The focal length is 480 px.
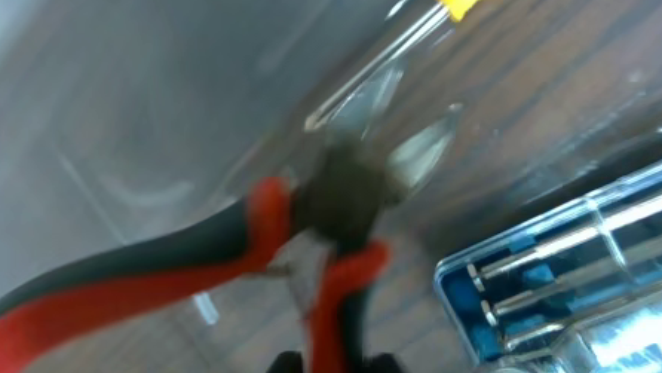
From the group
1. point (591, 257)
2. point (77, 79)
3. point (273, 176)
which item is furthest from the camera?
point (77, 79)

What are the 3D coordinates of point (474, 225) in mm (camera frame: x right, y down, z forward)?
(43, 12, 143)

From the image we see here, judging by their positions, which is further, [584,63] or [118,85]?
[118,85]

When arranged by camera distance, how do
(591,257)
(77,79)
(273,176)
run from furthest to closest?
(77,79) > (273,176) > (591,257)

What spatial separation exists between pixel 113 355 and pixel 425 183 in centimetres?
14.3

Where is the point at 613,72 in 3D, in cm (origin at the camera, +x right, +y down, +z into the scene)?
(7.6, -3.1, 12.9)

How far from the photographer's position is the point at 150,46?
169 millimetres

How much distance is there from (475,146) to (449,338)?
0.198 feet

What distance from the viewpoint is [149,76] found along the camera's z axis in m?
0.170

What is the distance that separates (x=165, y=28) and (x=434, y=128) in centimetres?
9.7

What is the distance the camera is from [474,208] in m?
0.143

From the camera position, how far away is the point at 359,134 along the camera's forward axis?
0.149 m

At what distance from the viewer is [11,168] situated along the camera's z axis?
19.6 cm

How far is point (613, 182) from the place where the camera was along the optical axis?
12.7 centimetres

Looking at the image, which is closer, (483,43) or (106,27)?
(483,43)

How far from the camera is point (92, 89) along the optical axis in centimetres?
17.9

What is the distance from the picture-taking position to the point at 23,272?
200 millimetres

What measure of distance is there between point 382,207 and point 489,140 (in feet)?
0.120

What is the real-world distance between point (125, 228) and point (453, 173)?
0.122m

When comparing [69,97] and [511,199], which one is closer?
[511,199]

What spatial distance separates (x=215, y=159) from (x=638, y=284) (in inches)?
5.17

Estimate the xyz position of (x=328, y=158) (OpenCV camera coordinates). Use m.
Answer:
(-0.001, -0.009, 0.150)

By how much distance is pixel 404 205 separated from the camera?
149 mm
